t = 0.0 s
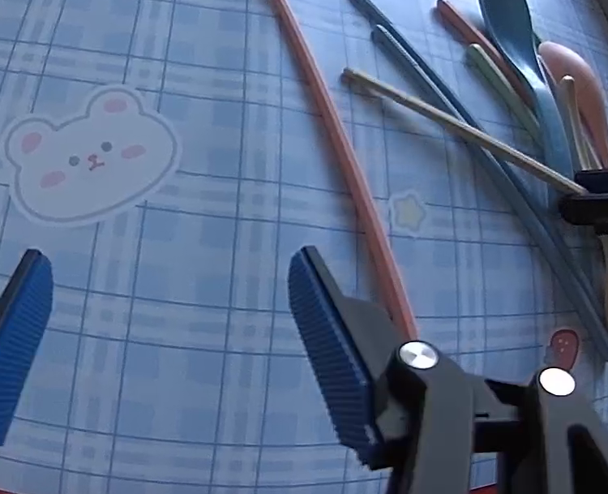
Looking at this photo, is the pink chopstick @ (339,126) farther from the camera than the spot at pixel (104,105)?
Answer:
yes
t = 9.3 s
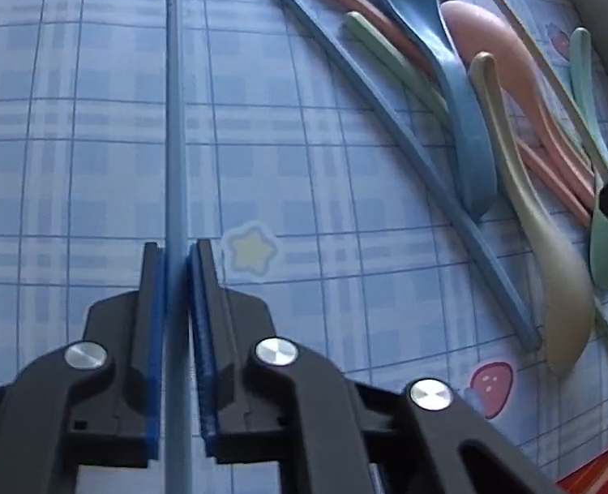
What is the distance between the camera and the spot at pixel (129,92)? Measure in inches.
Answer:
6.6
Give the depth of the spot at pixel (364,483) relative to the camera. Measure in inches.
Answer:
2.4
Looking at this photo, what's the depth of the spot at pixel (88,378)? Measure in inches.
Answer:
2.8
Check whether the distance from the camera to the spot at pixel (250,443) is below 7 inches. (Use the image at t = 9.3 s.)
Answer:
yes
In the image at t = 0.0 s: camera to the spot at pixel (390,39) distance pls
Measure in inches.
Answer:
9.4
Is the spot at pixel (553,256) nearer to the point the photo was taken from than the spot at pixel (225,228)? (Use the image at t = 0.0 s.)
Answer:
no
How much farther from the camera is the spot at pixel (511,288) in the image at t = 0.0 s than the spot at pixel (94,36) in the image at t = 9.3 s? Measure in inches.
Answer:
2.6
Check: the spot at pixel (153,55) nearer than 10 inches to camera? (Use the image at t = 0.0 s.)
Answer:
yes
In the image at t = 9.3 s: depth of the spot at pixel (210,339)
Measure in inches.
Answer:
3.5
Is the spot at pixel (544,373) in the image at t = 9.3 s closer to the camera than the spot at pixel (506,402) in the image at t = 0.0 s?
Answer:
no
